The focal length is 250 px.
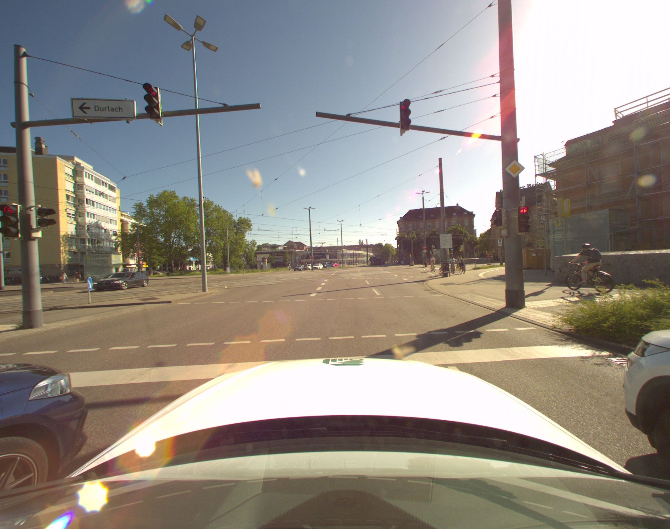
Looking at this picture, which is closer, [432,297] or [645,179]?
[432,297]

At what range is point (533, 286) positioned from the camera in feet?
39.0

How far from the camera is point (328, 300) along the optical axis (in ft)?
34.6

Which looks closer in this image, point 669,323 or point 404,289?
point 669,323

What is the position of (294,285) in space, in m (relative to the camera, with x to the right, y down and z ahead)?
(-3.17, 1.59, 17.69)

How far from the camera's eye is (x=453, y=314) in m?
7.32

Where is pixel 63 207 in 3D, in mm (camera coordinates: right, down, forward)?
(-51823, -10378, 46999)

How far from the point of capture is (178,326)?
6.52 meters

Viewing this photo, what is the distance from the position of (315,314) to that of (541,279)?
1429 centimetres

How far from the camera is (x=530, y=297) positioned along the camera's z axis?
9.22 meters

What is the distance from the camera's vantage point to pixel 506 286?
8.08 meters

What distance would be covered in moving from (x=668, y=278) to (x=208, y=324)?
54.3 ft

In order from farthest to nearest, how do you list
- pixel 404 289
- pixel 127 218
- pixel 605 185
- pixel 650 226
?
pixel 127 218 > pixel 605 185 > pixel 650 226 > pixel 404 289

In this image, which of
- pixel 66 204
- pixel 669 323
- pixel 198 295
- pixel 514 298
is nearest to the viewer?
pixel 669 323

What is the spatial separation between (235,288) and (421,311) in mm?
13341

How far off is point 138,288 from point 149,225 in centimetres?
4629

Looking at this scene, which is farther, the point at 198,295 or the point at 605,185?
the point at 605,185

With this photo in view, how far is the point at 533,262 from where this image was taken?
25281 mm

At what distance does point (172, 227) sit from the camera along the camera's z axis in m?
54.0

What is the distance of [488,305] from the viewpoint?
842 cm

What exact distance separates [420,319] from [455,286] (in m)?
9.03

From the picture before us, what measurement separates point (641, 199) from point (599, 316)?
90.2ft

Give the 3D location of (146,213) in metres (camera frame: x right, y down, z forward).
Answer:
(-45.53, -11.50, 59.19)
